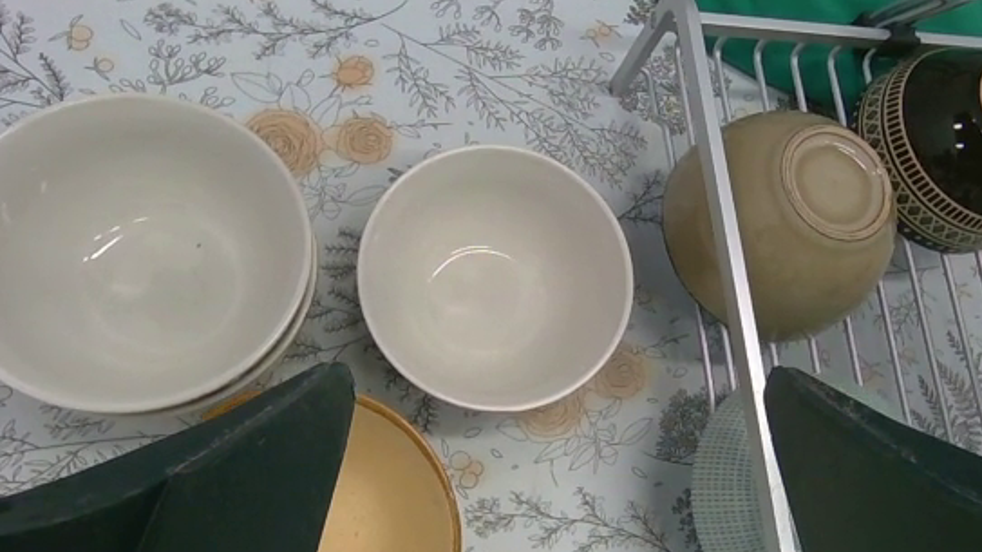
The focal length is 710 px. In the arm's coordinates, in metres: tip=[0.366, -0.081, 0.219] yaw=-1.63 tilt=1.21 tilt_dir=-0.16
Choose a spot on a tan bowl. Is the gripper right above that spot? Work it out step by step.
Tan bowl: at (809, 181)
Where the gripper would land: (447, 463)
Offset right in the picture ≈ 0.130 m
Offset up in the picture ≈ 0.109 m
Picture right, in the arm's axes = (cos(yaw), sin(yaw)) = (cos(-1.63), sin(-1.63)) = (-0.059, -0.998)
Picture up, in the arm's axes = (-sin(yaw), cos(yaw)) = (0.998, -0.059)
Move = offset right × picture right + offset up × picture up = 0.130 × (-0.059, -0.998) + 0.109 × (0.998, -0.059) = (0.101, -0.136) m
Goal = tip + move = (0.366, -0.081) + (0.101, -0.136) = (0.467, -0.217) m
Distance to move = √(0.101² + (-0.136)²) = 0.169 m
Lined up (within 0.02 m)? 0.169 ≥ 0.02, so no
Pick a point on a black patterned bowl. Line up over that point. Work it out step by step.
Black patterned bowl: at (966, 127)
Where the gripper would land: (447, 463)
Offset right in the picture ≈ 0.222 m
Offset up in the picture ≈ 0.152 m
Picture right, in the arm's axes = (cos(yaw), sin(yaw)) = (cos(-1.63), sin(-1.63)) = (-0.059, -0.998)
Picture up, in the arm's axes = (-sin(yaw), cos(yaw)) = (0.998, -0.059)
Move = offset right × picture right + offset up × picture up = 0.222 × (-0.059, -0.998) + 0.152 × (0.998, -0.059) = (0.139, -0.231) m
Goal = tip + move = (0.366, -0.081) + (0.139, -0.231) = (0.505, -0.312) m
Distance to move = √(0.139² + (-0.231)²) = 0.270 m
Lined up to begin with (within 0.02 m)? 0.270 ≥ 0.02, so no
